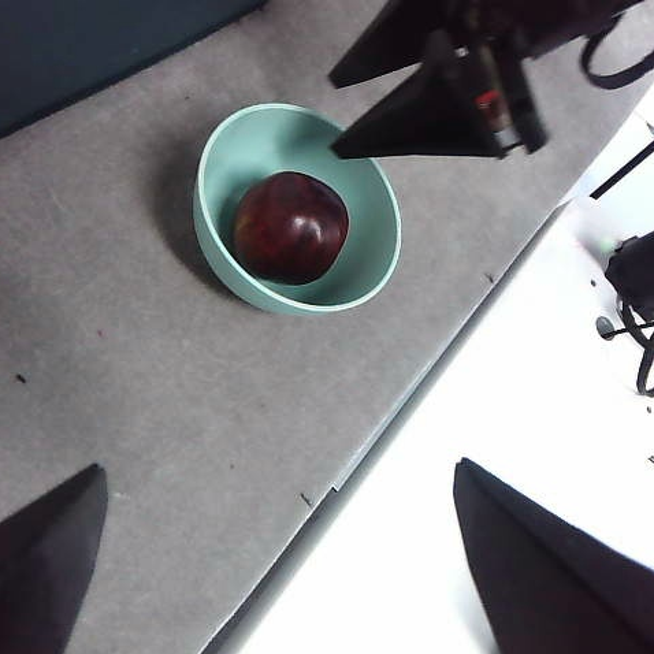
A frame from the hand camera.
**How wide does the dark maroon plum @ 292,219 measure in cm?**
Roughly 5.9 cm.

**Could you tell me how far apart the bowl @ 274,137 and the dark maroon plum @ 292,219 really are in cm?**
Somewhere around 7.1 cm.

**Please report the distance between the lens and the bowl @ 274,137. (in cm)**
Roughly 35.9 cm from the viewpoint.

